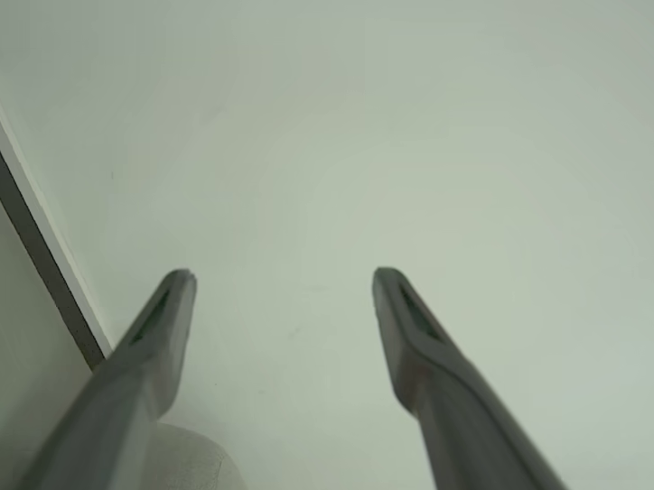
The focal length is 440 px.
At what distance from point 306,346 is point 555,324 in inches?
17.52

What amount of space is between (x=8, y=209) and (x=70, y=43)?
0.977 ft

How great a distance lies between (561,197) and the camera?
2.291ft

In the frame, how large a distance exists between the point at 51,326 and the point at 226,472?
0.41 m

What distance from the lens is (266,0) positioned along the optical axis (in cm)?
53.6

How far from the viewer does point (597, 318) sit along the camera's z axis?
2.705 ft

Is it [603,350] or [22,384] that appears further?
[603,350]

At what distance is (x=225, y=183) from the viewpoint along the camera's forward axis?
0.66 metres

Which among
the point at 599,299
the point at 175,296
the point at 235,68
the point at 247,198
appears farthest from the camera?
the point at 599,299

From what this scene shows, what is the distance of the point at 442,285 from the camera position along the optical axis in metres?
0.77

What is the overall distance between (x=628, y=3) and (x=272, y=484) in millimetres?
1137

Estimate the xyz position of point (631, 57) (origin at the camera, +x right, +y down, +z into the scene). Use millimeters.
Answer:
(388, -241, 597)

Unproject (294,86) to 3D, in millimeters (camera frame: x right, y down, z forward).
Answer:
(-44, -214, 591)

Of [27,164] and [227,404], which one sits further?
[227,404]

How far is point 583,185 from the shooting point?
0.69 m

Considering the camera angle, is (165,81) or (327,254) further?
(327,254)

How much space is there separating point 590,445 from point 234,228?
0.91 m

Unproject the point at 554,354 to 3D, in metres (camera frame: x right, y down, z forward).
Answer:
(0.421, 0.204, 0.867)

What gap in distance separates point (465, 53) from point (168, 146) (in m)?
0.42

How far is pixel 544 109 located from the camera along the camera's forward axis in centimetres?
62.9

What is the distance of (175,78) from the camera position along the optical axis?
1.887 feet

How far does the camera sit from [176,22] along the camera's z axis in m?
0.54

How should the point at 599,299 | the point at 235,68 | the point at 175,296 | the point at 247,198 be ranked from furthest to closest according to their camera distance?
the point at 599,299 → the point at 247,198 → the point at 235,68 → the point at 175,296
